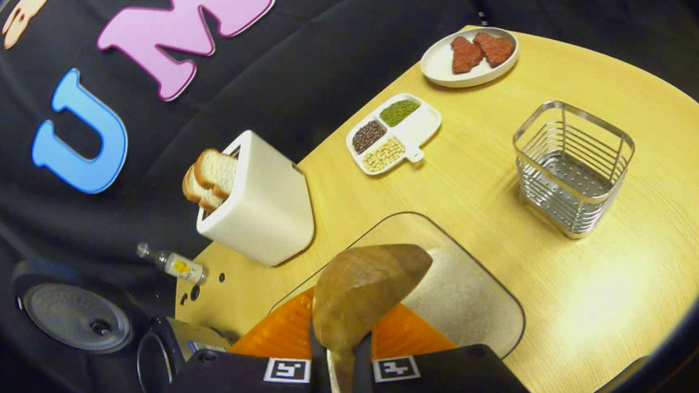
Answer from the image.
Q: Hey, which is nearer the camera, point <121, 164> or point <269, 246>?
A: Between point <121, 164> and point <269, 246>, the one that comes first in depth is point <269, 246>.
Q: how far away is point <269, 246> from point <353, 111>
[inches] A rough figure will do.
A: A string stretched from point <353, 111> to point <269, 246> would measure 18 inches.
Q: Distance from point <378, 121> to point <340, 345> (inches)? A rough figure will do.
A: The direct distance between point <340, 345> and point <378, 121> works out to 18 inches.
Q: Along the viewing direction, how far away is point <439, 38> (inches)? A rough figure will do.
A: The distance between the lens and point <439, 38> is 25 inches.
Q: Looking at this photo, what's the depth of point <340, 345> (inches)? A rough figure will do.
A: Point <340, 345> is at a depth of 3 inches.
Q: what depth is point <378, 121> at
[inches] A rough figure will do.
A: Point <378, 121> lies at roughly 19 inches from the camera.
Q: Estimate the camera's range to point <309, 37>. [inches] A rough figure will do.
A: Point <309, 37> is at a depth of 20 inches.
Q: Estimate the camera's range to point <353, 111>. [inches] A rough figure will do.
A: The distance from the camera to point <353, 111> is 26 inches.
